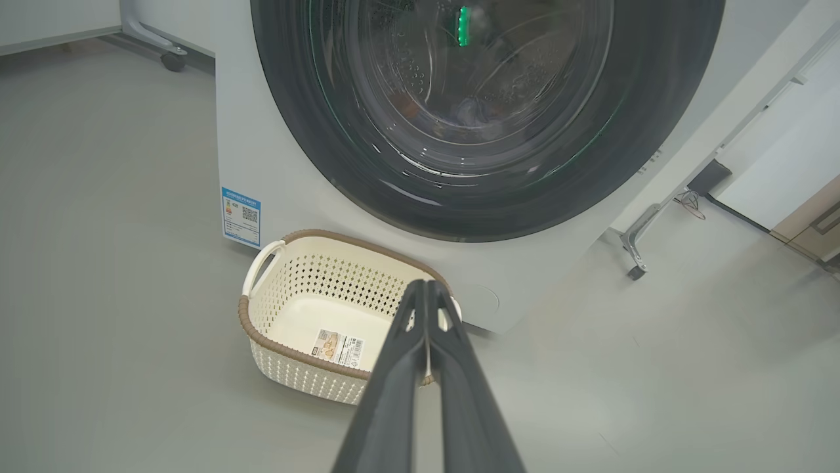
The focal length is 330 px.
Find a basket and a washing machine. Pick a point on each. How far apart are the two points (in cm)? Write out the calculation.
Basket: pixel (319, 304), depth ≈ 54.9 cm
Washing machine: pixel (444, 127), depth ≈ 43.2 cm
Offset in the image plane ≈ 33.1 cm
Depth offset = 54.9 − 43.2 = 11.7 cm
Distance = √(offset in the image plane² + depth offset²) = √(33.1² + 11.7²) = 35.1 cm
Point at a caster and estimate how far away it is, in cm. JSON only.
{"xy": [173, 61], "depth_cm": 88.2}
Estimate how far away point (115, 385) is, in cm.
37.2
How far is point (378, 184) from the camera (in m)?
0.427
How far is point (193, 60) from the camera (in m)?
0.920
